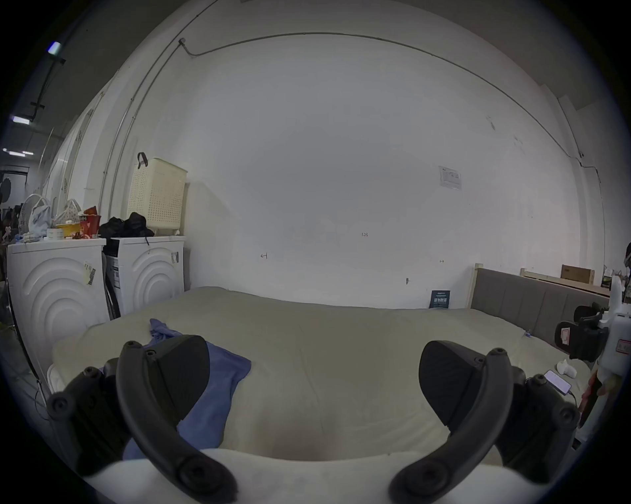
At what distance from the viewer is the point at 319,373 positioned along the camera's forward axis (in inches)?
19.09

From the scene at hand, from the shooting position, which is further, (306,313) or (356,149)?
(356,149)

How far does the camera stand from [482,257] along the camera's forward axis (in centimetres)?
113.2

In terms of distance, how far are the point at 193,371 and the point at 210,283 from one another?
1.398 m

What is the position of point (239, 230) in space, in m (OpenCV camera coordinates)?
(-0.524, -0.148, 1.215)

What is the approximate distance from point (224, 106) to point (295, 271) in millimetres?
1529

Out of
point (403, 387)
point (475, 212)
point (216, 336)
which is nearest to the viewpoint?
point (403, 387)

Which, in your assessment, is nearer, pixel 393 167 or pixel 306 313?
pixel 306 313

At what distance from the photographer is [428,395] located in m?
0.062

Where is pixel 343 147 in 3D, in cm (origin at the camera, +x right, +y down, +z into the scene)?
(19.2, -71.7, 115.0)

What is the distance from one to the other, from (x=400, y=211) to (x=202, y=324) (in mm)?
1295

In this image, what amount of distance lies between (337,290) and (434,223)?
835 millimetres

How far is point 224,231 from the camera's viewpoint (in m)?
1.221

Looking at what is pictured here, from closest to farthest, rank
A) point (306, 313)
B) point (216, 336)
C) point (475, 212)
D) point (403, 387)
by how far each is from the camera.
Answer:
1. point (403, 387)
2. point (216, 336)
3. point (306, 313)
4. point (475, 212)

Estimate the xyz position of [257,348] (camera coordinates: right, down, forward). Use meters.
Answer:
(-0.200, 0.336, 0.577)

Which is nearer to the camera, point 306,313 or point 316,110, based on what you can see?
point 306,313

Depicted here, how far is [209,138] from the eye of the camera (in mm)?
1189

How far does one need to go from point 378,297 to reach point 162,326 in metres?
1.206

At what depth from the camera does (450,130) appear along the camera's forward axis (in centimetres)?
108.8

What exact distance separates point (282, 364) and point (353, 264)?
809 millimetres

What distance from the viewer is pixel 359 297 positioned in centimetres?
119.6

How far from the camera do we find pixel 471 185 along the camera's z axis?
1.109 m

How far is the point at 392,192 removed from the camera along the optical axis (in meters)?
1.153
